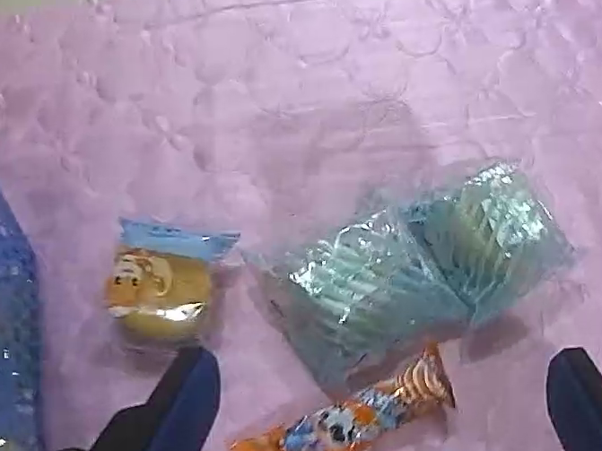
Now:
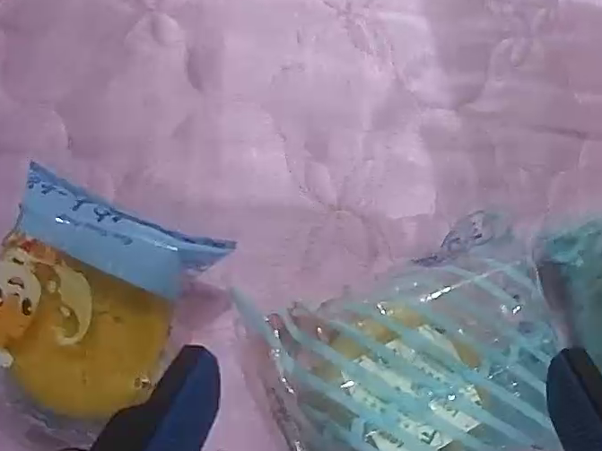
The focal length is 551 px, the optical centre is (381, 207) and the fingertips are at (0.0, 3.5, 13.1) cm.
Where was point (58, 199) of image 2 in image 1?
[143, 227]
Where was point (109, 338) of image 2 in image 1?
[181, 291]
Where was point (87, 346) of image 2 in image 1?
[170, 296]
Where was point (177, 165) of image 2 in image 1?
[201, 208]
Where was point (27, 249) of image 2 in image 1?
[131, 253]
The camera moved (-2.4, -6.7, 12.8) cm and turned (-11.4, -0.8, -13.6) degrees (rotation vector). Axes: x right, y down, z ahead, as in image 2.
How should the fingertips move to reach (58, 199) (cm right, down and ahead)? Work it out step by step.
Same point in image 1: (143, 227)
Lens distortion: significant, but it mostly cancels in the depth
Corrected for the turn = (143, 227) rotated by (11.4, 0.8, 13.6) degrees = (162, 61)
Parallax in y = 61 - 199 = -138 px
Pixels from centre = 61 - 207 = -146 px
Depth = (focal length * move down - pixels from centre * move ahead) / parallax = (551 * (-6.7) - (-146) * 12.8) / (-138) = (-3691.7 - (-1868.8)) / (-138) = -1822.9 / (-138) = 13.2 cm
Right of the camera ~ -8.8 cm
Down from the camera ~ -0.2 cm
Offset = (right, down, depth) - fingertips = (-8.8, -0.2, 13.2) - (0.0, 3.5, 13.1) = (-8.8, -3.7, 0.1) cm
If I closed now, would that point be between the fingertips? no
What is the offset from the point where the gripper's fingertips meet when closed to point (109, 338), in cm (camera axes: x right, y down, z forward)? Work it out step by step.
Same point in image 1: (181, 291)
Lens distortion: significant, but it mostly cancels in the depth
Corrected for the turn = (181, 291) rotated by (11.4, 0.8, 13.6) degrees = (189, 134)
Parallax in y = 134 - 338 = -204 px
Pixels from centre = 134 - 207 = -73 px
Depth = (focal length * move down - pixels from centre * move ahead) / parallax = (551 * (-6.7) - (-73) * 12.8) / (-204) = (-3691.7 - (-934.4)) / (-204) = -2757.3 / (-204) = 13.5 cm
Right of the camera ~ -7.5 cm
Down from the camera ~ 3.6 cm
Offset = (right, down, depth) - fingertips = (-7.5, 3.6, 13.5) - (0.0, 3.5, 13.1) = (-7.5, 0.1, 0.4) cm
If I closed now, would that point be between the fingertips? no
